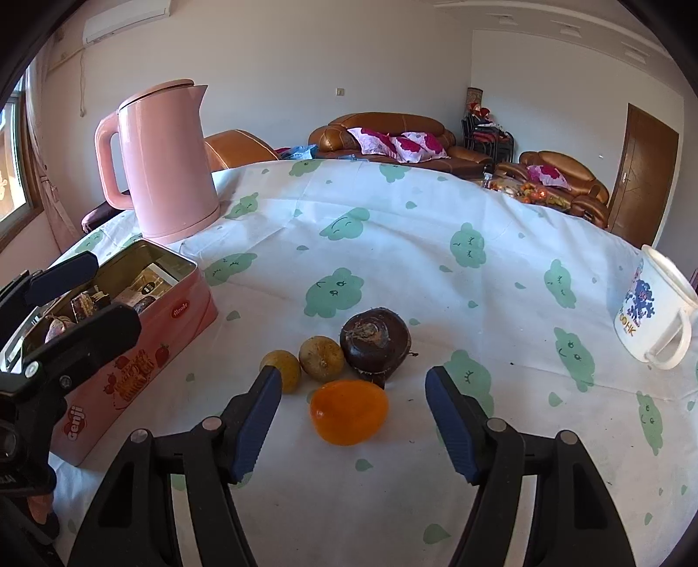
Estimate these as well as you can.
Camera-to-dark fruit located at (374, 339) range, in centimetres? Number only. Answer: 15.6
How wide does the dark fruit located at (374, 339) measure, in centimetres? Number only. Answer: 4.1
